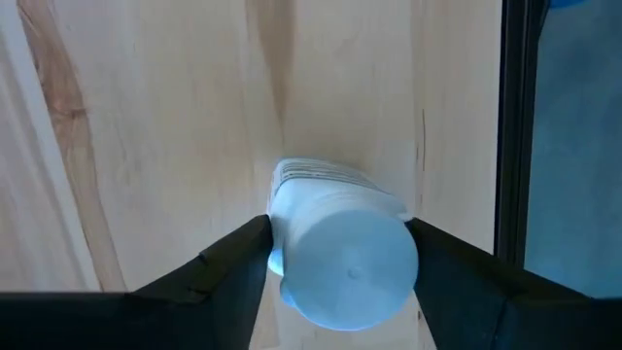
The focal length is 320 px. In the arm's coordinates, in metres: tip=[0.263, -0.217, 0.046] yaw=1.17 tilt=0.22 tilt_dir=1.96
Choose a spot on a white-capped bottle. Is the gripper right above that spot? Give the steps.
White-capped bottle: pixel (339, 254)
Going straight down, the gripper lands at: (342, 232)
Error right in the picture ≈ -0.007 m
Error up in the picture ≈ 0.004 m
Picture right, in the arm's axes = (cos(yaw), sin(yaw)) = (cos(1.17), sin(1.17)) = (0.390, 0.921)
Picture up, in the arm's axes = (-sin(yaw), cos(yaw)) = (-0.921, 0.390)
Move = error right × picture right + error up × picture up = -0.007 × (0.390, 0.921) + 0.004 × (-0.921, 0.390) = (-0.006, -0.005) m
Target = tip + move = (0.263, -0.217) + (-0.006, -0.005) = (0.257, -0.222) m
Length of the move = √((-0.006)² + (-0.005)²) = 0.008 m
Lined up (within 0.02 m)? 0.008 < 0.02, so yes
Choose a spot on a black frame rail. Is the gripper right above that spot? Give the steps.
Black frame rail: pixel (513, 146)
Going straight down, the gripper lands at: (342, 232)
Error right in the picture ≈ 0.117 m
Error up in the picture ≈ 0.022 m
Picture right, in the arm's axes = (cos(yaw), sin(yaw)) = (cos(1.17), sin(1.17)) = (0.390, 0.921)
Picture up, in the arm's axes = (-sin(yaw), cos(yaw)) = (-0.921, 0.390)
Move = error right × picture right + error up × picture up = 0.117 × (0.390, 0.921) + 0.022 × (-0.921, 0.390) = (0.025, 0.116) m
Target = tip + move = (0.263, -0.217) + (0.025, 0.116) = (0.288, -0.101) m
Length of the move = √(0.025² + 0.116²) = 0.119 m
Lined up (within 0.02 m)? 0.119 ≥ 0.02, so no
